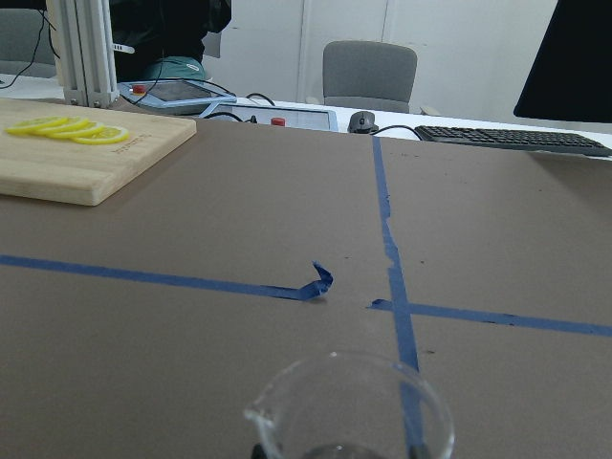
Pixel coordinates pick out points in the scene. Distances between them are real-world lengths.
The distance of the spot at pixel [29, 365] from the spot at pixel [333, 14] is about 240.9 centimeters.
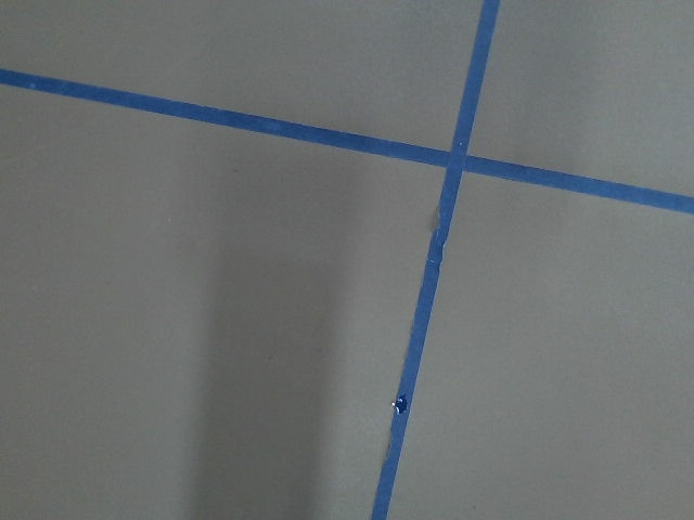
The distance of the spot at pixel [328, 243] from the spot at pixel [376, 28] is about 14.0 centimeters.
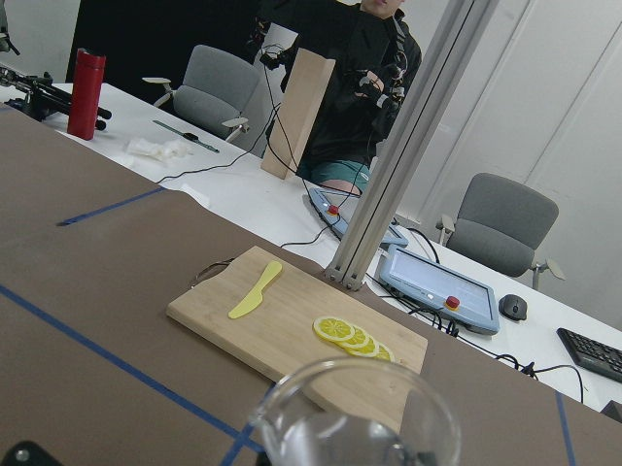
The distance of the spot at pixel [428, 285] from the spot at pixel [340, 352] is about 54.3 centimeters.
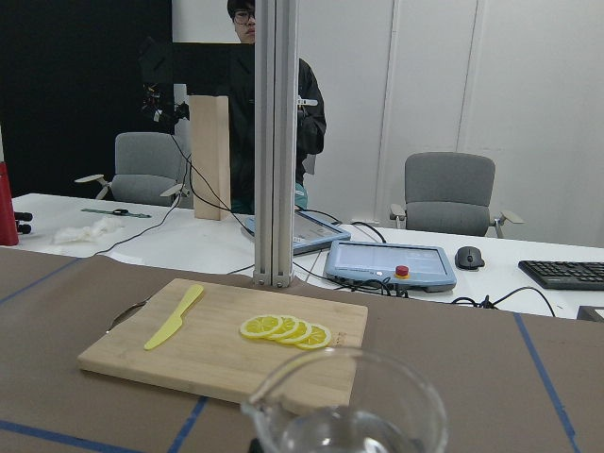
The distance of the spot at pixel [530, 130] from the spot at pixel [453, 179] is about 61.1 centimeters.
